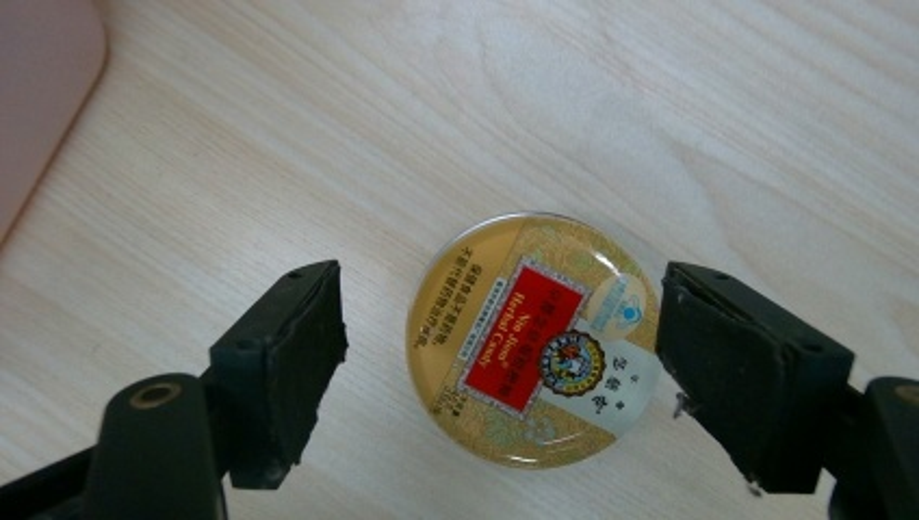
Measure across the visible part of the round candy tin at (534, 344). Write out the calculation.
Physical size ≈ 6.9 cm
Endpoints: (534, 215), (534, 466)
Size in pixels = 466 - 215 = 251 px
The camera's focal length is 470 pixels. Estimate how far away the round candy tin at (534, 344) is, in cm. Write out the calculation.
Depth = focal length * physical size / size in pixels = 470 * 6.9 / 251 = 12.9 cm
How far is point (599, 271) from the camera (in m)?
0.128
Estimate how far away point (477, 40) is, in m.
0.146
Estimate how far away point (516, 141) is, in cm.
14.7
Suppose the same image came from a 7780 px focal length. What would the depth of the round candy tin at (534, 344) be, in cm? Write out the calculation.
Depth = focal length * physical size / size in pixels = 7780 * 6.9 / 251 = 213.9 cm
